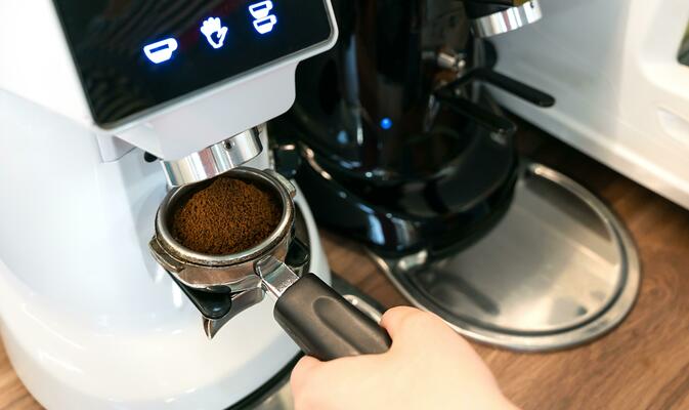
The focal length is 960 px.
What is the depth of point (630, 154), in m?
0.692
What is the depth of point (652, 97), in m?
0.643
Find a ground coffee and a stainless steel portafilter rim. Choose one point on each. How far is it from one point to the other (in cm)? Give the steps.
Ground coffee: pixel (226, 217), depth ≈ 49.1 cm
Stainless steel portafilter rim: pixel (233, 257), depth ≈ 46.4 cm
Offset in the image plane ≈ 2.0 cm
Depth offset = 49.1 - 46.4 = 2.7 cm
Distance = √(offset in the image plane² + depth offset²) = √(2.0² + 2.7²) = 3.4 cm
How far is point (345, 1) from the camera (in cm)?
59.4
